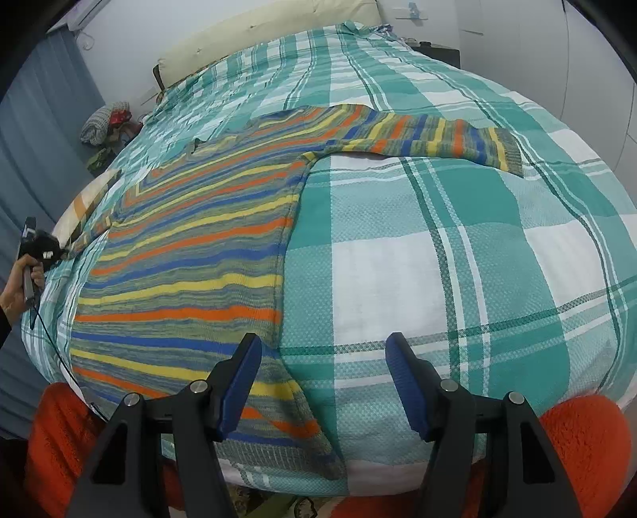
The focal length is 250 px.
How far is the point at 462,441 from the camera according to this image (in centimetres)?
4.7

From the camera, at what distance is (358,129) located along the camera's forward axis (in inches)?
11.14

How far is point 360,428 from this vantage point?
0.137 m

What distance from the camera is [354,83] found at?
445mm

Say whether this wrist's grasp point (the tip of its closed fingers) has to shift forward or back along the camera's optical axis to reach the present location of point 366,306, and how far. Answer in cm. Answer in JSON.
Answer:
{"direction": "forward", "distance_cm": 3.1}

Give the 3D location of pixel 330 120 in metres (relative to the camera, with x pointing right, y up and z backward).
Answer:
(0.012, 0.226, -0.313)

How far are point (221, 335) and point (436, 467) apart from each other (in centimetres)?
16.2

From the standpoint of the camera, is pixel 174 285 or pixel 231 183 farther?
pixel 231 183

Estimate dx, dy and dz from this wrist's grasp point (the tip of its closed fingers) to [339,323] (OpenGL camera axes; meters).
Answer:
(0.010, 0.004, -0.029)

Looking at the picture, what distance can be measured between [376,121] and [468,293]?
0.271m

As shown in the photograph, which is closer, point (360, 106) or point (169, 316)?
point (169, 316)

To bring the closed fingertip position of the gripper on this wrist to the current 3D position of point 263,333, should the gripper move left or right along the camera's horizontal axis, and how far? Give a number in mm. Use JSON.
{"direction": "left", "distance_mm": 40}

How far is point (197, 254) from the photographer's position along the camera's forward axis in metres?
0.217

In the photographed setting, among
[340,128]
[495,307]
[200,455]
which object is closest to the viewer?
[200,455]

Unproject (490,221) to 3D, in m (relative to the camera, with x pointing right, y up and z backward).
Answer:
(0.140, 0.043, -0.167)

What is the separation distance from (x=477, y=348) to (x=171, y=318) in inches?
9.46

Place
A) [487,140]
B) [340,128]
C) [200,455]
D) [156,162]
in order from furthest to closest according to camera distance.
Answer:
[156,162] → [340,128] → [487,140] → [200,455]

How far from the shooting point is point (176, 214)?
278 millimetres

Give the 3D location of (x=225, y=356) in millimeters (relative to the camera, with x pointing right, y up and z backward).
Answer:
(-69, -59, -159)

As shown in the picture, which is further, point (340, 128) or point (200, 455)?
point (340, 128)

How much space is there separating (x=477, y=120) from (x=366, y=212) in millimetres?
265

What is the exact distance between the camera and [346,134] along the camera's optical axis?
278mm

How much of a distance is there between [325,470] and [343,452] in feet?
0.080

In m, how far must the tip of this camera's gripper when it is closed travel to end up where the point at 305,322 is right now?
0.036

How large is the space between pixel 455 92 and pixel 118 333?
25.09 inches

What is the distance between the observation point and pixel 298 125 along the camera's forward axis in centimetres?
32.6

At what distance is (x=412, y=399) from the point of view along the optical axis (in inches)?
3.03
